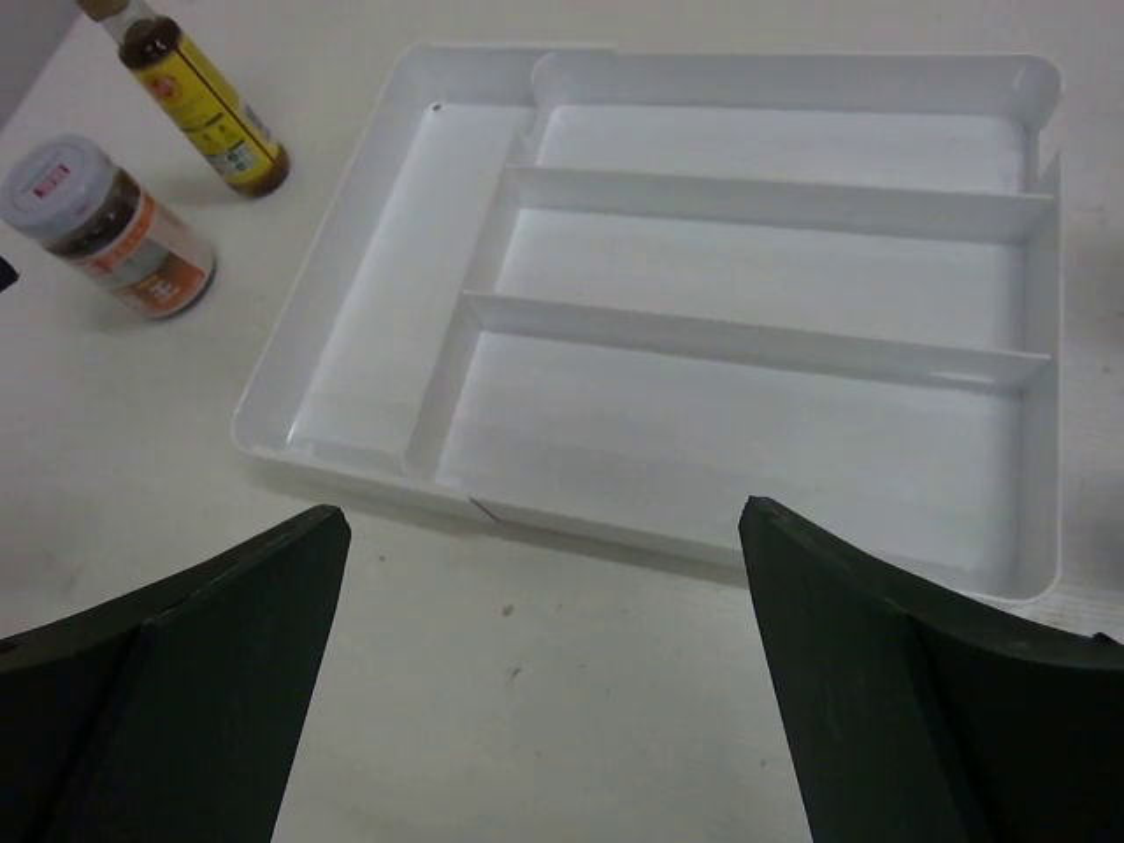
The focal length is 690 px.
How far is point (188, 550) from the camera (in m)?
0.366
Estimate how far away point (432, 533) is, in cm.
33.9
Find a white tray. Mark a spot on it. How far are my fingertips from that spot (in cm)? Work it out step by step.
Where the fingertips would meet: pixel (541, 517), depth: about 14.9 cm
White tray: pixel (615, 297), depth: about 36.4 cm
Ahead = object depth - fingertip depth = 36.4 - 14.9 = 21.5 cm
Right of the fingertips: about 3.1 cm
Down from the fingertips: about -8.8 cm
Total distance = sqrt(ahead^2 + right^2 + down^2) = sqrt(21.5^2 + 3.1^2 + (-8.8)^2) = 23.4 cm
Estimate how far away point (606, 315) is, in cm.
33.9
